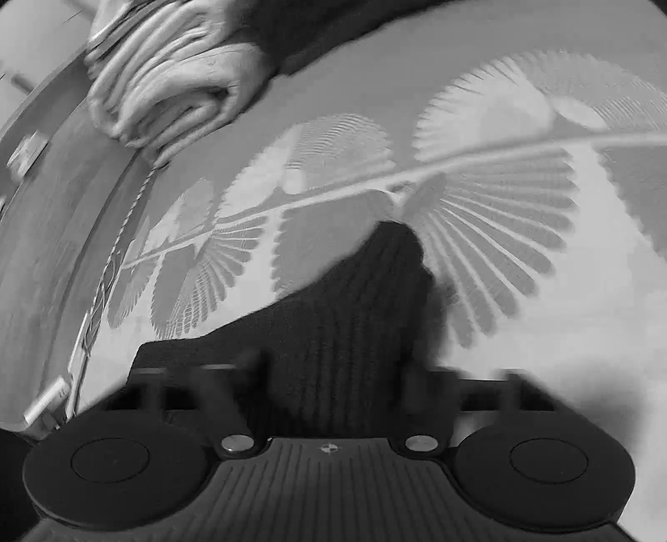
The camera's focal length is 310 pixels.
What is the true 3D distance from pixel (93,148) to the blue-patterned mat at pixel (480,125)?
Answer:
Straight-line distance, pixel (93,148) to the blue-patterned mat at pixel (480,125): 103.5 centimetres.
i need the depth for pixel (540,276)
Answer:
The depth at pixel (540,276) is 15.5 centimetres.
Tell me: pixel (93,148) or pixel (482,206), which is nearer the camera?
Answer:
Pixel (93,148) and pixel (482,206) differ in depth, and the closer of them is pixel (482,206).
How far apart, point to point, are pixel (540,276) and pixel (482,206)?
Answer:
distance from pixel (540,276) to pixel (482,206) is roughly 6.8 centimetres
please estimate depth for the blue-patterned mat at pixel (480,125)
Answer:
The blue-patterned mat at pixel (480,125) lies at roughly 22.7 centimetres from the camera.
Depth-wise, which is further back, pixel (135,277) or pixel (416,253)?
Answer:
Between pixel (135,277) and pixel (416,253), the more distant from the lens is pixel (135,277).
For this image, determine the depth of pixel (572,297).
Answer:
In camera coordinates, pixel (572,297) has a depth of 13.8 centimetres.
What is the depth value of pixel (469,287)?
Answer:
The camera is separated from pixel (469,287) by 18.1 centimetres.
